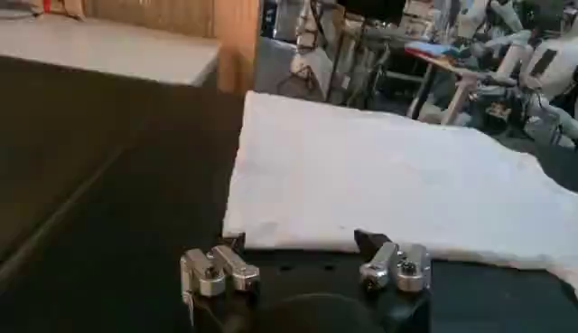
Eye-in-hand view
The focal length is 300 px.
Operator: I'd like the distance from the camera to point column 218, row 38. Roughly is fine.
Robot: I'd say 134 cm.
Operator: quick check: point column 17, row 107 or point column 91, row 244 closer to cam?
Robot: Point column 91, row 244.
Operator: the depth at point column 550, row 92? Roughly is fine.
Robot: 181 cm or so.
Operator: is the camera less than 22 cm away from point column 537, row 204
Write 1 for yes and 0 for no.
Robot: 0
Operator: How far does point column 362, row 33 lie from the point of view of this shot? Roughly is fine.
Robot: It's about 232 cm away.
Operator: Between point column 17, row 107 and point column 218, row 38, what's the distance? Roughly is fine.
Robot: Approximately 102 cm.
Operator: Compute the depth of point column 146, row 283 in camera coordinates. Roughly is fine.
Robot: Point column 146, row 283 sits about 25 cm away.
